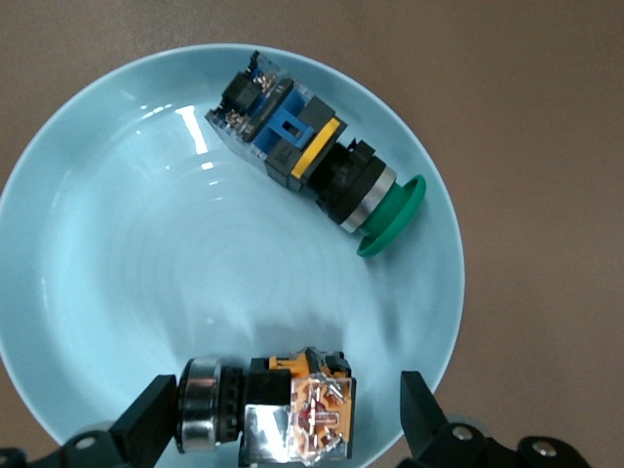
Question: Which side would I find the light blue plate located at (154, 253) on relative to my fingers, left or right?
A) left B) right
Answer: A

Question: Camera distance of the light blue plate?
A) 6.0 cm B) 16.3 cm C) 3.6 cm D) 9.9 cm
Answer: B

Question: Vertically, in the gripper's view, how far is the light blue plate from the jaws' center line?
A) 5.6 cm down B) 5.6 cm up
Answer: B

